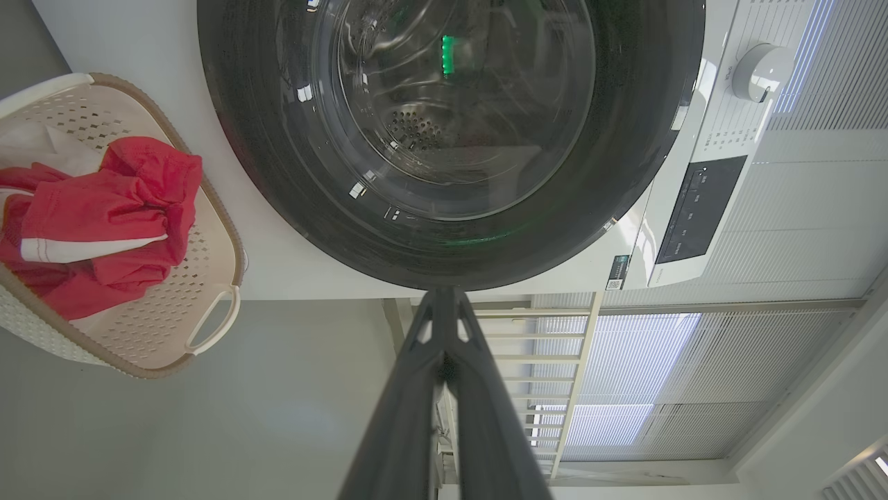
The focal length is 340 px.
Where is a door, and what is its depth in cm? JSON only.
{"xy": [277, 174], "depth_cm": 37.3}
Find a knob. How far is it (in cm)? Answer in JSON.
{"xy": [760, 70], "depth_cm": 32.5}
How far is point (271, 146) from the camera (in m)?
0.357
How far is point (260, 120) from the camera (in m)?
0.343
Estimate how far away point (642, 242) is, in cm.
46.2
